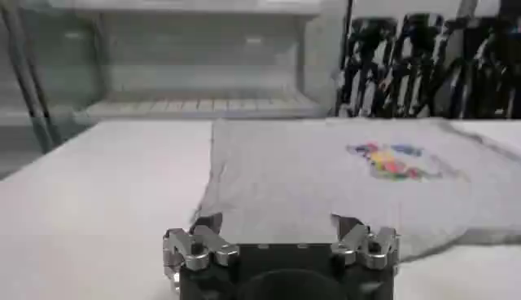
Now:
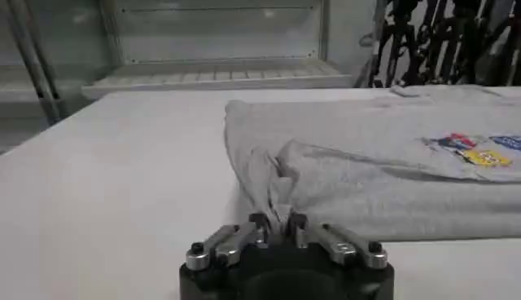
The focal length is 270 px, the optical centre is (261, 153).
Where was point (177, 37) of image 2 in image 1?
[165, 67]
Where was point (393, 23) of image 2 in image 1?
[359, 59]
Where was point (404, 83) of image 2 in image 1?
[371, 111]
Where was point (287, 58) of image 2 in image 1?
[267, 87]
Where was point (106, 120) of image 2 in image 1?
[97, 147]
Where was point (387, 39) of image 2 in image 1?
[355, 73]
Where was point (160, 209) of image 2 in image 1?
[140, 222]
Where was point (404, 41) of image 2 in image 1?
[369, 75]
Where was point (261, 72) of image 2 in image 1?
[242, 101]
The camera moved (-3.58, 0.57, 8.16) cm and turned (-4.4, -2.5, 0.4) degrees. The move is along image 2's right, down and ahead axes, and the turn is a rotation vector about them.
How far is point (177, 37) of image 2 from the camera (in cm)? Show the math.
Match in image 1: (165, 67)
Lens distortion: small
With the camera's turn undone = (165, 67) rotated by (4.4, 2.5, -0.4) degrees = (175, 46)
Shift in y = 46 − 37 = 9 px, too small to triangulate
Estimated depth ≈ 116.0 cm
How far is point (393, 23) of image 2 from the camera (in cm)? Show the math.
Match in image 1: (359, 59)
Lens distortion: small
With the camera's turn undone = (359, 59) rotated by (4.4, 2.5, -0.4) degrees = (375, 32)
Shift in x = 375 − 393 = -18 px
Pixels from centre = 375 − 261 = 114 px
Depth = (focal length × move right − pixels from centre × move ahead) / shift = (270 × (-3.58) − 114 × 8.16) / (-18) = (-966.6 − 930.24) / (-18) = -1896.84 / (-18) = 105.4 cm
